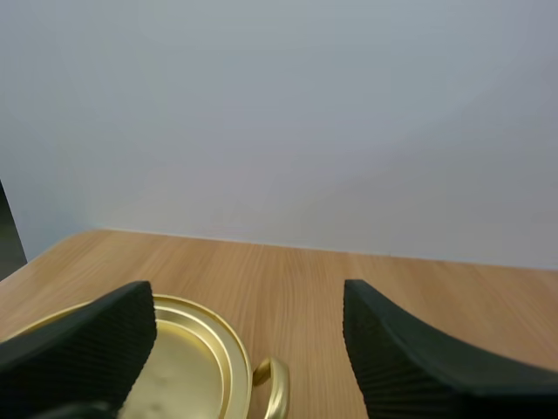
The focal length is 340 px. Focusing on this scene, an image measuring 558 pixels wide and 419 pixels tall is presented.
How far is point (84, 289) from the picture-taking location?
1.257 feet

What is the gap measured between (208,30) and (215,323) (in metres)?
0.34

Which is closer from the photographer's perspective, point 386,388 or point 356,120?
point 386,388

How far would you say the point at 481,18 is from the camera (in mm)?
381

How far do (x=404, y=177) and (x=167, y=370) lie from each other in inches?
14.30

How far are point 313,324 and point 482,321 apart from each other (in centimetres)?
19.7

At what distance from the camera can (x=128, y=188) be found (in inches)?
19.42

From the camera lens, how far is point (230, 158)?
0.47 meters

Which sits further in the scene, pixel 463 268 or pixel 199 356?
pixel 463 268

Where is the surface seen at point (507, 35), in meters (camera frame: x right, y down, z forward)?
(0.256, -0.200, 0.386)

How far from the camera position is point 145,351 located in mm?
112

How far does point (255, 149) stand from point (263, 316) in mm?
216

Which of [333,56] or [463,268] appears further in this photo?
[463,268]

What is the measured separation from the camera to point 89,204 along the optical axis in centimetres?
50.8

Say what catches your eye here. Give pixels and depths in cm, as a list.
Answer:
- gold pot (188, 366): 23.6 cm

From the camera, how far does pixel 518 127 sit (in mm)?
423

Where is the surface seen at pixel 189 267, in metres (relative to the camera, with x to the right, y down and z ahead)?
(-0.124, 0.077, 0.442)

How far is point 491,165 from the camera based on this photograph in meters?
0.44
